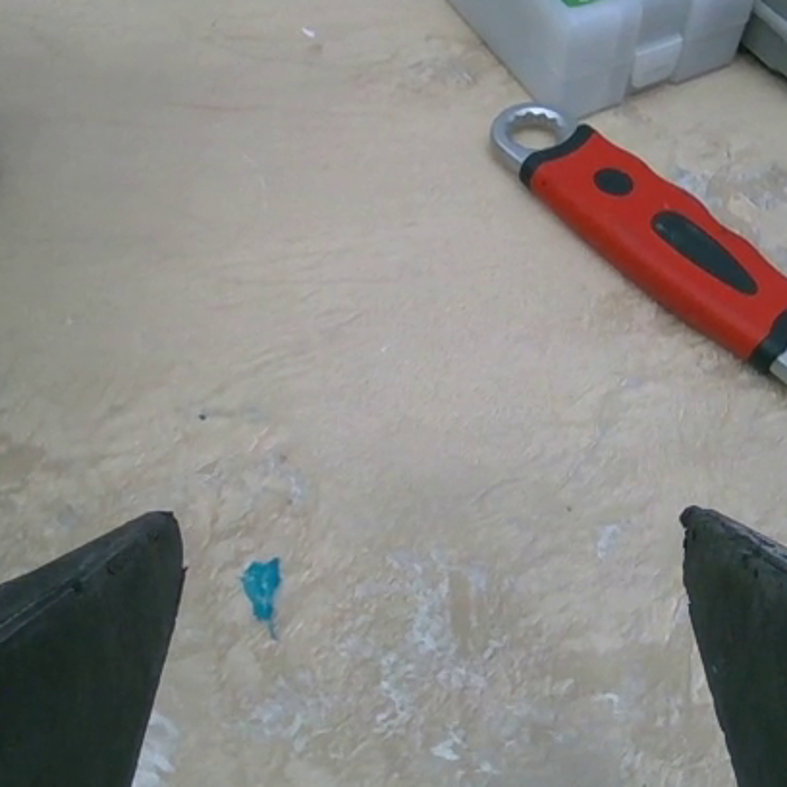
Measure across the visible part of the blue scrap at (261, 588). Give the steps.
Real size ≈ 1.6 cm
Edges: (261, 560), (261, 624)
Size in pixels = 624 - 560 = 64 px
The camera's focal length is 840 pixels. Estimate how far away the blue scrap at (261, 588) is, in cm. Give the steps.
Depth = focal length · real size / size in pixels = 840 · 1.6 / 64 = 21.0 cm
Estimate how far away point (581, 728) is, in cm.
20.1
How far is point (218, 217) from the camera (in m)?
0.291
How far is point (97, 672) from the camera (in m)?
0.111
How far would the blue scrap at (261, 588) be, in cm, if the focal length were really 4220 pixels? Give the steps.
Depth = focal length · real size / size in pixels = 4220 · 1.6 / 64 = 105.5 cm
